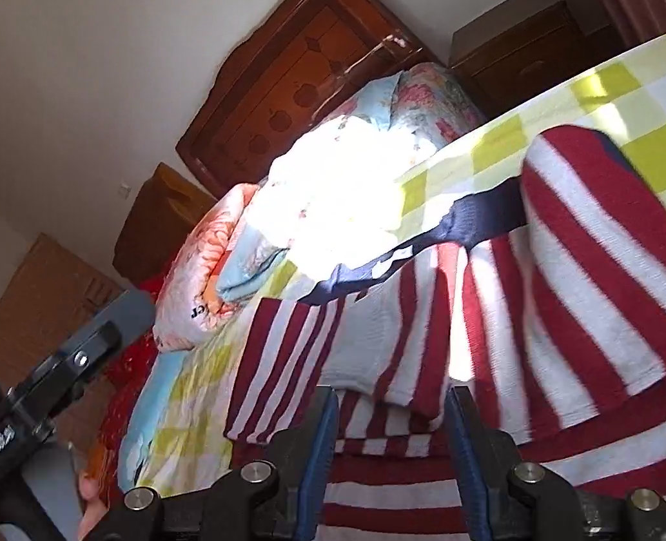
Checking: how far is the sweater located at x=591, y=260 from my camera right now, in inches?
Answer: The sweater located at x=591, y=260 sits about 6.2 inches away.
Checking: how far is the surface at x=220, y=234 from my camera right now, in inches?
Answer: The surface at x=220, y=234 sits about 56.8 inches away.
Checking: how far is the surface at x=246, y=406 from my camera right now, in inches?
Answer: The surface at x=246, y=406 sits about 15.0 inches away.
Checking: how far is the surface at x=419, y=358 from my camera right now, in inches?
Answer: The surface at x=419, y=358 sits about 8.9 inches away.
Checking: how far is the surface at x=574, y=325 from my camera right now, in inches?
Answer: The surface at x=574, y=325 sits about 6.1 inches away.
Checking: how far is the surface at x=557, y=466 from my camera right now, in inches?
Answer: The surface at x=557, y=466 sits about 5.4 inches away.
